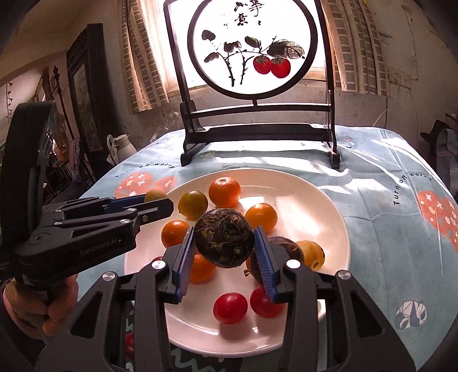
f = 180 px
Pushing it toward the image centre, which direction does the white oval plate located at (x=307, y=215) go: right or left? Answer: left
Moving sideways, through which edge could the white jug leave the frame after the shorter trip: left or right? Answer: left
Stretching a string straight from the camera to each, which of the red tomato located at (x=231, y=306) or the white jug needs less string? Answer: the red tomato
Dragging the mouse pointer from the white jug to the red tomato located at (x=231, y=306) in this image, which way would it move, left or right? Answer: right
If the white jug were moved to exactly where the red tomato located at (x=231, y=306) is, would it look bigger in the photo? Answer: yes
